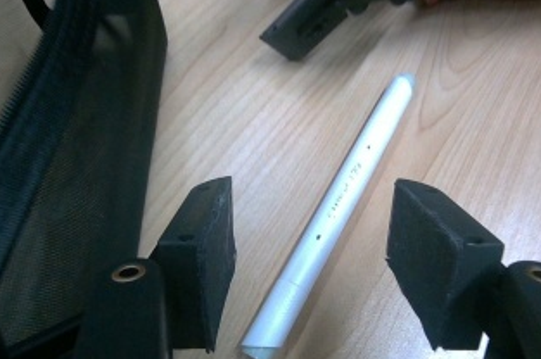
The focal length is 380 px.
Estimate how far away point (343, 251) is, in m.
0.150
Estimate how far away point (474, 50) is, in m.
0.204
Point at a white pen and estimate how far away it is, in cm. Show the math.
Position in the image: (344, 195)
Opposite edges: (317, 209), (344, 223)
Size in pixels = sqrt((344 - 317)^2 + (223 - 209)^2) = 30 px
Physical size ≈ 1.2 cm
Distance = focal length * physical size / size in pixels = 380 * 1.2 / 30 = 15.2 cm
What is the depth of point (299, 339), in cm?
13.4
